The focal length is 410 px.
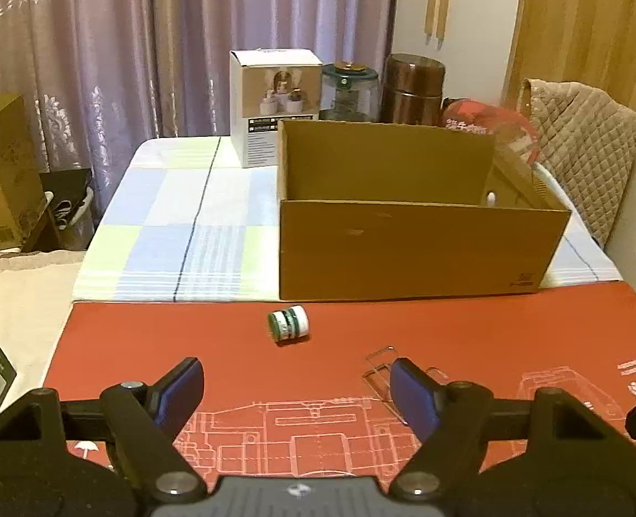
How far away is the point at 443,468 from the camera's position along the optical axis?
6.4cm

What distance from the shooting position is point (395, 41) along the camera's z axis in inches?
53.59

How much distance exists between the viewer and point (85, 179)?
148.2 centimetres

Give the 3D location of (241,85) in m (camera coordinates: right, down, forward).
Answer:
(-0.116, -0.268, 0.590)

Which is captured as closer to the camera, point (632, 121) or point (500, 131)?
point (500, 131)

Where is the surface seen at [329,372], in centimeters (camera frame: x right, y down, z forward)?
(1.1, 10.9, 38.3)

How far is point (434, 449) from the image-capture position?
2.76 inches

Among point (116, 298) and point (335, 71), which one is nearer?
point (116, 298)

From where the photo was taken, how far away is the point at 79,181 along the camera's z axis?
1.47 meters

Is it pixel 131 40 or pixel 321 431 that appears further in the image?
pixel 131 40

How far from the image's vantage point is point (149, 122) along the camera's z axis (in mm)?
1491

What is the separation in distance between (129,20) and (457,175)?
4.385ft

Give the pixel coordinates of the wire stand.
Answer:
(378, 375)

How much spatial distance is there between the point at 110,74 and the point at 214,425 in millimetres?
1503

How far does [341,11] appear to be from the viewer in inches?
52.14

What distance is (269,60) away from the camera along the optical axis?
58.8 centimetres

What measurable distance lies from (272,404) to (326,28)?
1392 millimetres

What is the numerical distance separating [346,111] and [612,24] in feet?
2.41
